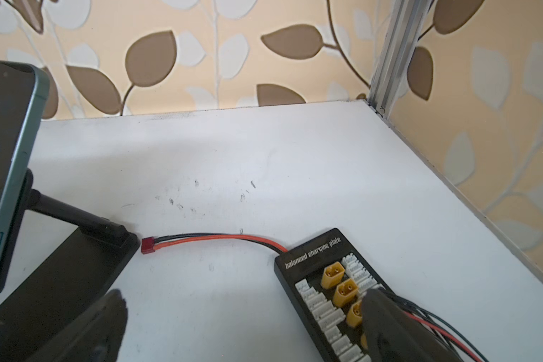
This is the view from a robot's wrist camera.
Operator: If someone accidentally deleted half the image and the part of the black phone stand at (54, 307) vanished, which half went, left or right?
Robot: left
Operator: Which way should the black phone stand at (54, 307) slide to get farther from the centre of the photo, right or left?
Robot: left
